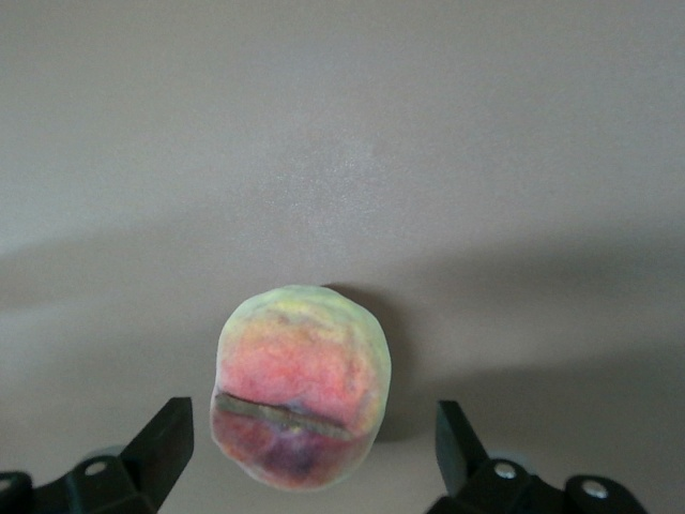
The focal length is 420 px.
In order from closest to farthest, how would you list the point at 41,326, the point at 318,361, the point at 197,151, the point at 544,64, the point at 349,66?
the point at 318,361
the point at 544,64
the point at 349,66
the point at 197,151
the point at 41,326

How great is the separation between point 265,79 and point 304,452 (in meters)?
0.171

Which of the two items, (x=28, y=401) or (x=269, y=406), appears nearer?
(x=269, y=406)

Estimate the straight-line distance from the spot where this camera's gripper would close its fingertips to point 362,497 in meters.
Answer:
0.081

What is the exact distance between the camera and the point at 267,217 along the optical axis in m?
0.211

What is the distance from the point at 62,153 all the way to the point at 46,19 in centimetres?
7.5

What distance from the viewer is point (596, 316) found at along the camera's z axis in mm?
177

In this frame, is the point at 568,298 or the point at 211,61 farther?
the point at 211,61

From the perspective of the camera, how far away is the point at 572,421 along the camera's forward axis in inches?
7.21

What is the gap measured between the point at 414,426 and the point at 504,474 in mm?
104

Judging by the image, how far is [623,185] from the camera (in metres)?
0.171

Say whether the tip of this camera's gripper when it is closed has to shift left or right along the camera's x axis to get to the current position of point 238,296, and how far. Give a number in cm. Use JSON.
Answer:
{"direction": "left", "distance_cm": 4.6}

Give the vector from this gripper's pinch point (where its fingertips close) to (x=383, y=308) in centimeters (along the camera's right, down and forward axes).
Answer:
(2.9, -3.5, 3.7)

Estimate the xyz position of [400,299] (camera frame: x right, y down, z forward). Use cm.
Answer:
(2.7, 1.9, 19.8)

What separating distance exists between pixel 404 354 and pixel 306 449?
0.070m

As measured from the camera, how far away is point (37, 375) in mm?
258

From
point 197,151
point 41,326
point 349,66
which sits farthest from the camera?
point 41,326

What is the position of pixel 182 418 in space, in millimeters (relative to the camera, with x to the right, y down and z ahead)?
(-56, 55, 141)

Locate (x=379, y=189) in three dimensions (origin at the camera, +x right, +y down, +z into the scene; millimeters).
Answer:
(16, -33, 196)

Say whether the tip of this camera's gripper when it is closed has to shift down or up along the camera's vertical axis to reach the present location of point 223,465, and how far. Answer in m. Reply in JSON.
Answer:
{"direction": "down", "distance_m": 0.054}

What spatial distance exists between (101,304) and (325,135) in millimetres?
164

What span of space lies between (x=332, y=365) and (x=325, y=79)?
13.4 cm

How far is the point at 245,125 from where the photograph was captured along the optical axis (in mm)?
210

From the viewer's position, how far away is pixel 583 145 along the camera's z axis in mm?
173

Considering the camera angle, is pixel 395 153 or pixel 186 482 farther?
pixel 186 482

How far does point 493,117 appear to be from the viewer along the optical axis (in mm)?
181

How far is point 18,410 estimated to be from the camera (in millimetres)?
265
